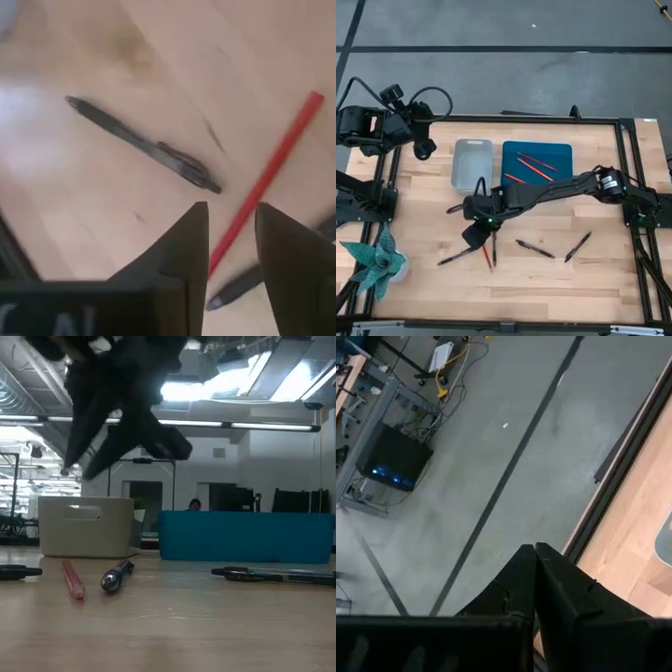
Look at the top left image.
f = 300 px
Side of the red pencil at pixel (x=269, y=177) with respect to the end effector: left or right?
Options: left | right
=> right
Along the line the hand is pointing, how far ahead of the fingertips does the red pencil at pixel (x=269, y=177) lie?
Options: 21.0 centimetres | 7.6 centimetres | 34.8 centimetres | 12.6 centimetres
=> 7.6 centimetres
